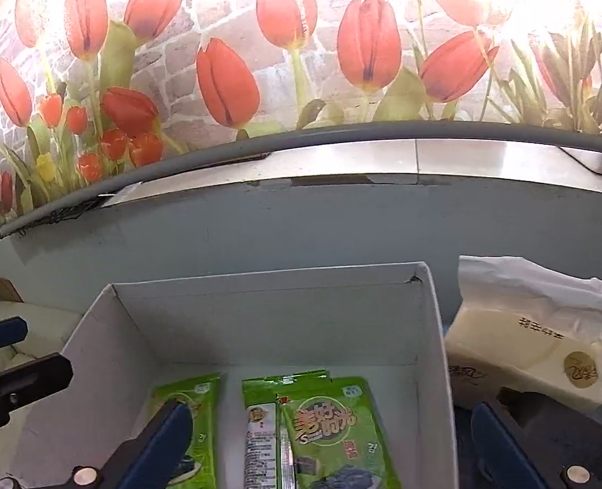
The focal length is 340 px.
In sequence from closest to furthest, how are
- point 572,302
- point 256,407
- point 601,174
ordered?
point 572,302 → point 256,407 → point 601,174

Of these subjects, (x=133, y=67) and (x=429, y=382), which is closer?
(x=429, y=382)

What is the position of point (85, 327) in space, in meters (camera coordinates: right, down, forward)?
(-0.197, 0.065, 0.253)

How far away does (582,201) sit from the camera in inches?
11.07

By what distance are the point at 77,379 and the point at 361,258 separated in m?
0.340

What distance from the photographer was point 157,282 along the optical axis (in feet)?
0.910

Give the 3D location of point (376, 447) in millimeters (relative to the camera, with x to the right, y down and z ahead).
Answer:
(55, 148, 210)

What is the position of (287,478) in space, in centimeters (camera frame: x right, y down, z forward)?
(-1.3, 16.8, 20.2)

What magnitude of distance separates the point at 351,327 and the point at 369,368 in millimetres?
56

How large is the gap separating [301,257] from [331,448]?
0.258 m

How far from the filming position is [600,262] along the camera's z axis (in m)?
0.301

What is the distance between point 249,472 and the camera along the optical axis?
0.695 feet

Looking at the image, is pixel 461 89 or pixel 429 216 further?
pixel 429 216

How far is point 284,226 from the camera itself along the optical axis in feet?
1.376

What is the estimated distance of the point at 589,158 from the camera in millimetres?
310

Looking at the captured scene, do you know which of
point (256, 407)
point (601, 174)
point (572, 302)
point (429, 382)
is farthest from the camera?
point (601, 174)

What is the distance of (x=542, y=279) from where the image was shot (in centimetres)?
17.0

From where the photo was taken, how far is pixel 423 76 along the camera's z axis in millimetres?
278

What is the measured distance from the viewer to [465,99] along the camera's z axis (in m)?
0.281

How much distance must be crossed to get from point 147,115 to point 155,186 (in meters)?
0.149

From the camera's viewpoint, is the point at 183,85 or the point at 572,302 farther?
the point at 183,85

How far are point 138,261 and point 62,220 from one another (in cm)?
19.1

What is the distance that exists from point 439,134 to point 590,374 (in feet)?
0.836
